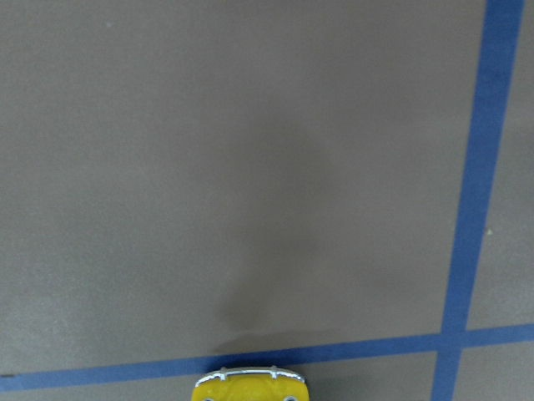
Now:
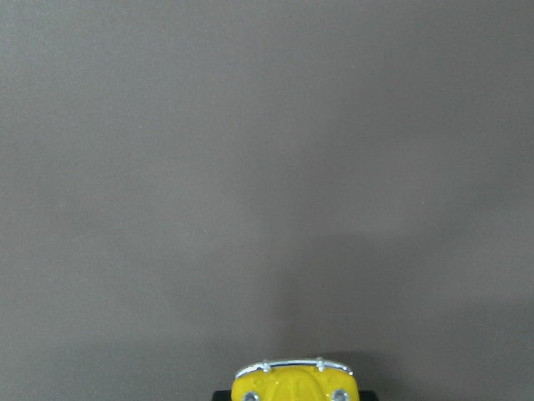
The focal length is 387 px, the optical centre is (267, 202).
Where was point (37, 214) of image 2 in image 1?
out of view
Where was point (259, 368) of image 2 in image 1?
moved
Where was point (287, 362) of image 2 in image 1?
moved
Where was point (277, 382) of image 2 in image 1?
moved
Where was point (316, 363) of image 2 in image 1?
moved
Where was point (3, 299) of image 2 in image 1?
out of view
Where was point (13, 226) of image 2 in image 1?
out of view
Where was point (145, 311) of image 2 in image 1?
out of view
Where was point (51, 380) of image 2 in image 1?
out of view
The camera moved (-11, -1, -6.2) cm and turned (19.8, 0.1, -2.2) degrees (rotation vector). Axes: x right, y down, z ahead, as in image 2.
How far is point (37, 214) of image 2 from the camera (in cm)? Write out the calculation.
In image 1: out of view, so can't triangulate
Estimated depth ~ 17.2 cm
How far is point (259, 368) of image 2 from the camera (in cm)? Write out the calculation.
In image 1: it moved, so can't triangulate
Estimated depth ~ 13.9 cm
